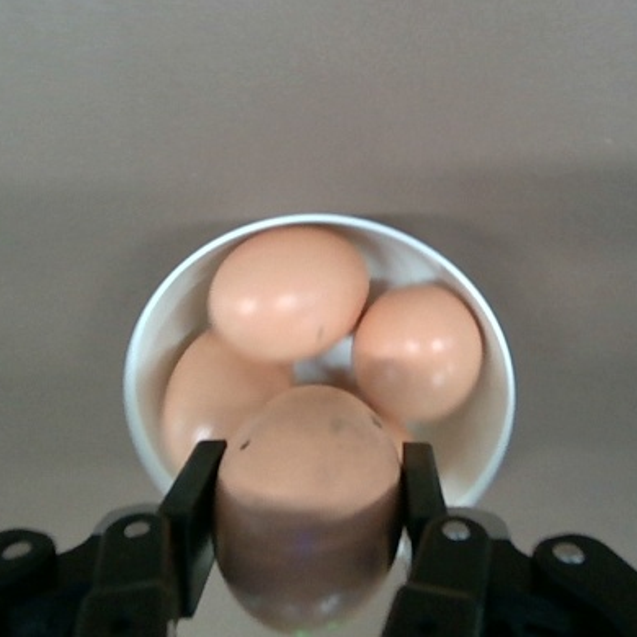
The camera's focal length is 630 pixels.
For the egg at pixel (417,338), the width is 40 millimetres.
